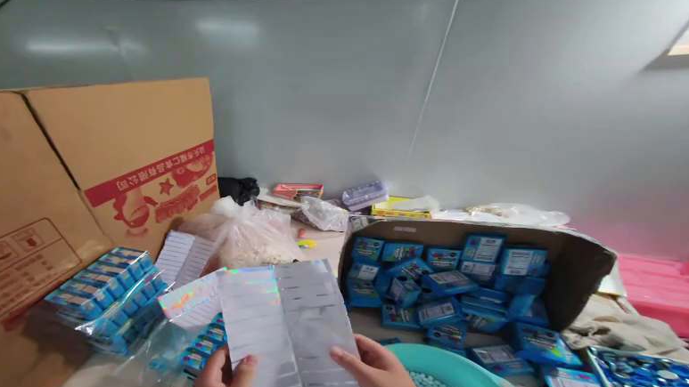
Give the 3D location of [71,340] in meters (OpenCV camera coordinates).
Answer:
(-0.617, 0.432, 0.438)

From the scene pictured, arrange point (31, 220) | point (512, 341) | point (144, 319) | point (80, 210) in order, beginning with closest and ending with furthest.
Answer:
point (31, 220) < point (80, 210) < point (144, 319) < point (512, 341)

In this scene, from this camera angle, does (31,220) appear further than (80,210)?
No

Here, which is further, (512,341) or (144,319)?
(512,341)

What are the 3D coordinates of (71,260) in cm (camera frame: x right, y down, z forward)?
(-55.1, 16.7, 43.9)

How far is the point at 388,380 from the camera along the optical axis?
0.268 metres

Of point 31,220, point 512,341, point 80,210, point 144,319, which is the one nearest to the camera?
point 31,220

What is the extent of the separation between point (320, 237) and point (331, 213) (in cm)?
13.6

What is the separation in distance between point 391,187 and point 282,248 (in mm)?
624

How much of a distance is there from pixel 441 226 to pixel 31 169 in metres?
0.880

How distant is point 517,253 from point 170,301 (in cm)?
86.3

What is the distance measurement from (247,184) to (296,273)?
100.7 cm

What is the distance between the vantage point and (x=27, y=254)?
1.170 ft

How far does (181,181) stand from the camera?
79.1 cm

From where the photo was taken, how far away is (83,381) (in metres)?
0.418

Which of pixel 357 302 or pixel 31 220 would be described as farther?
pixel 357 302

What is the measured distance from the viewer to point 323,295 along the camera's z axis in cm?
35.6

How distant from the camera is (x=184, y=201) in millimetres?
832

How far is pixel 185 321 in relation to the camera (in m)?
0.542

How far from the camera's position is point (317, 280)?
0.365m

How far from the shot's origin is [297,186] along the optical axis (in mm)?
1324

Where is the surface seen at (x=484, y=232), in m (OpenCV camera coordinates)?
(0.342, 0.136, 0.785)

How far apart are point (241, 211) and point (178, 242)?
9.53 inches
